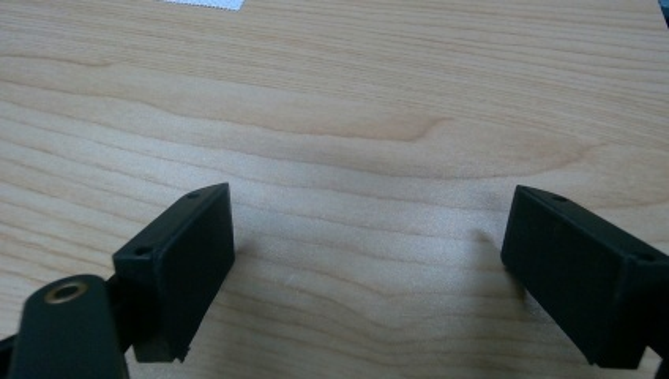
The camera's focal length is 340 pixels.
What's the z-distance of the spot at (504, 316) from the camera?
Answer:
10.2 cm
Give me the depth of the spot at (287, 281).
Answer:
10.7 cm
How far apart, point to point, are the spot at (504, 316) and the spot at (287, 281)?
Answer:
6.6 cm
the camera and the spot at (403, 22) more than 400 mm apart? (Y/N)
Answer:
N
